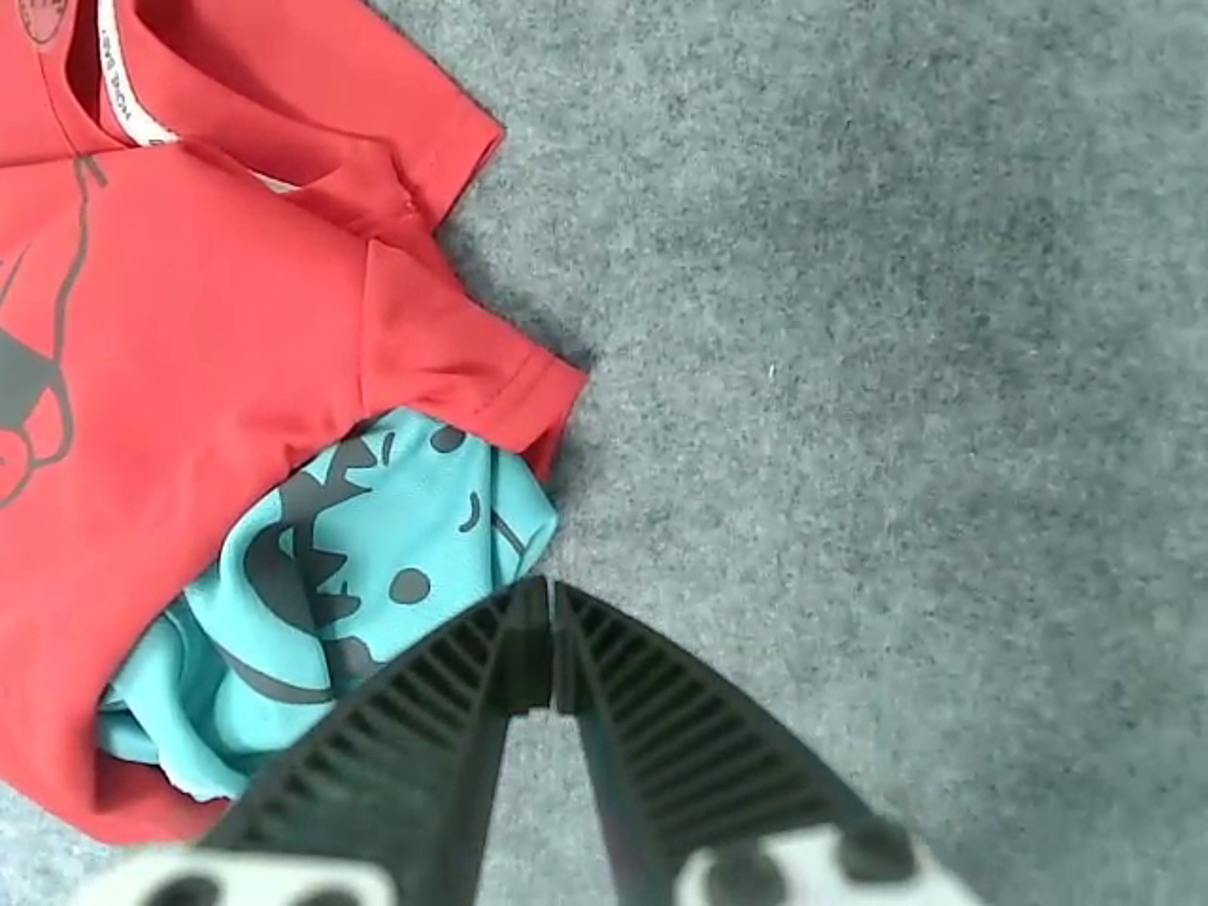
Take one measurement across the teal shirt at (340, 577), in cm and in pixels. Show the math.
Real span ≈ 12.4 cm
Edge pixels: (112, 754), (503, 451)
Span in the image = √((503 - 112)² + (754 - 451)²) = 495 px
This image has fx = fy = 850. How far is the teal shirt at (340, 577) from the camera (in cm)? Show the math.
Distance from the camera = focal length × real span / span in the image = 850 × 12.4 / 495 = 21.3 cm
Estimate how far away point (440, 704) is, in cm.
9.7
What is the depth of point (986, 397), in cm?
24.4
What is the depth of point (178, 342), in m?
0.212
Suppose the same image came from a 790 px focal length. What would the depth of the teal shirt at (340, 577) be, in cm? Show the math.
Distance from the camera = focal length × real span / span in the image = 790 × 12.4 / 495 = 19.8 cm
